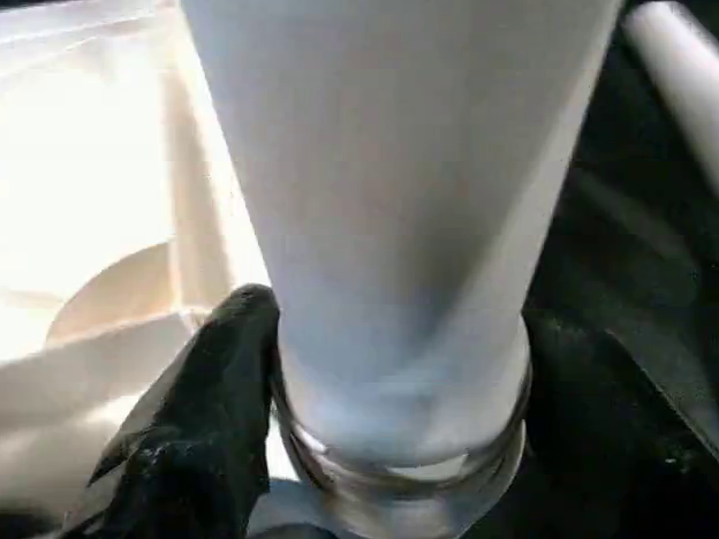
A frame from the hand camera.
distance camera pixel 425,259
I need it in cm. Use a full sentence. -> Pixel 425,259 appears at a camera distance of 6 cm.
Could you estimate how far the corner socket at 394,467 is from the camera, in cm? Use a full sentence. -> The distance between the lens and the corner socket at 394,467 is 8 cm.
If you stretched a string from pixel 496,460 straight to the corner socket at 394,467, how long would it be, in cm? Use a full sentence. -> The distance from pixel 496,460 to the corner socket at 394,467 is 2 cm.
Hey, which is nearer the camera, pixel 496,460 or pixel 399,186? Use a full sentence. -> Pixel 496,460 and pixel 399,186 differ in depth, and the closer of them is pixel 399,186.
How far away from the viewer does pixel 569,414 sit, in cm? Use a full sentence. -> The picture puts pixel 569,414 at a depth of 8 cm.
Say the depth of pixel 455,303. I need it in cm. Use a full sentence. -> As far as I can tell, pixel 455,303 is 6 cm from the camera.
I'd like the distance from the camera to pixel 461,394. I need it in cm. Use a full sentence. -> Pixel 461,394 lies at roughly 7 cm from the camera.
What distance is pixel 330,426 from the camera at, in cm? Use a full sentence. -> The distance from the camera to pixel 330,426 comes out to 8 cm.
